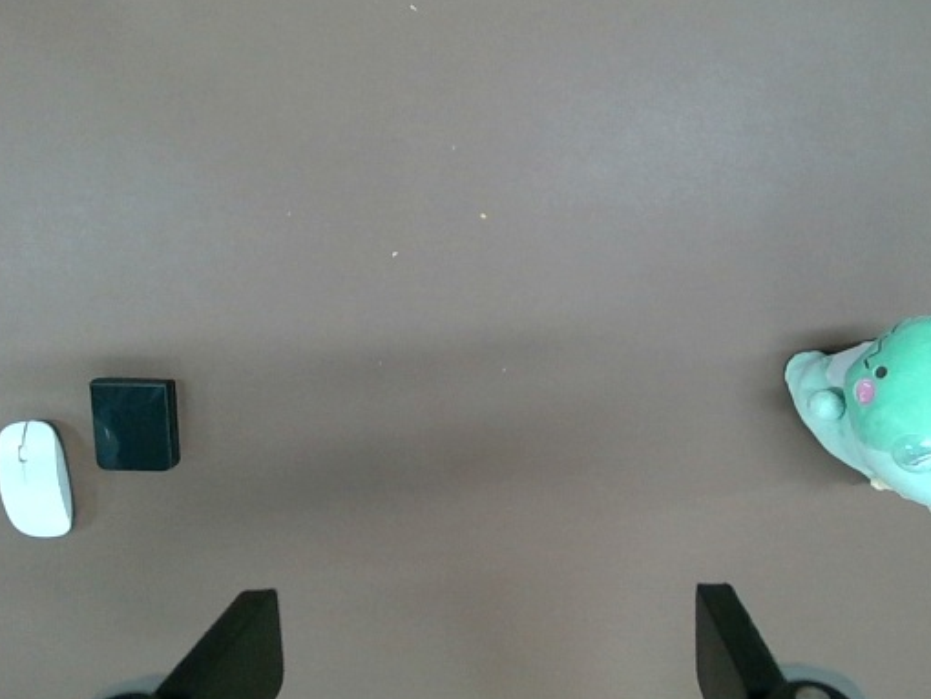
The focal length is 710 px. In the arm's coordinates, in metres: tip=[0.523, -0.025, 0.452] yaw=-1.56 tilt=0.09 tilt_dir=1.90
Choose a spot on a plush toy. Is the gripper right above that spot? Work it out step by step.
Plush toy: pixel (919, 407)
Going straight down, the gripper lands at: (562, 336)
Gap right in the image: about 0.225 m
Gap up in the image: about -0.021 m
Image right, in the arm's axes = (cos(yaw), sin(yaw)) = (cos(-1.56), sin(-1.56)) = (0.011, -1.000)
Image up, in the arm's axes = (-sin(yaw), cos(yaw)) = (1.000, 0.011)
Move = gap right * image right + gap up * image up = 0.225 * (0.011, -1.000) + (-0.021) * (1.000, 0.011) = (-0.019, -0.225) m
Target = tip + move = (0.523, -0.025) + (-0.019, -0.225) = (0.504, -0.250) m
Length of the move = sqrt((-0.019)^2 + (-0.225)^2) = 0.226 m
Lined up (within 0.02 m)? 0.226 >= 0.02, so no
